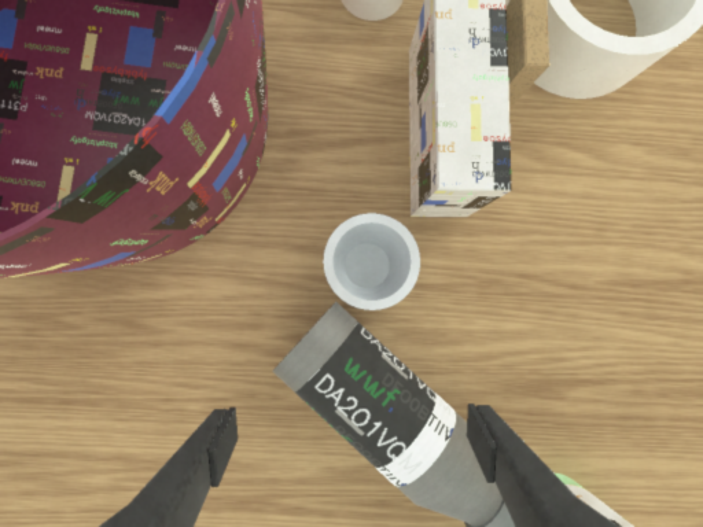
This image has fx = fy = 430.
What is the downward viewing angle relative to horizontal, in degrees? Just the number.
85
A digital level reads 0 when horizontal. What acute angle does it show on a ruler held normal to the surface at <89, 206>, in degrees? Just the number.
3
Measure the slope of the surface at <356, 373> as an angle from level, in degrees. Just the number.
14
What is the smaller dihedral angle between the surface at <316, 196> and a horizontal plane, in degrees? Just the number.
0
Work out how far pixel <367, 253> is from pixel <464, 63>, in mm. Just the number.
106
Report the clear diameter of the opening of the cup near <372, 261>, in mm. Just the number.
38
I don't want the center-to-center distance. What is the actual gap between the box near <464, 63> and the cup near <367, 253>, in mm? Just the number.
16
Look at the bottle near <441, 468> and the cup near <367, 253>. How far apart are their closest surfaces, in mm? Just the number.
4
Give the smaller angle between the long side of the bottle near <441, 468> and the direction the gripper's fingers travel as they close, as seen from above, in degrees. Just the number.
43
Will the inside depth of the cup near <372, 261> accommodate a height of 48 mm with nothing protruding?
no
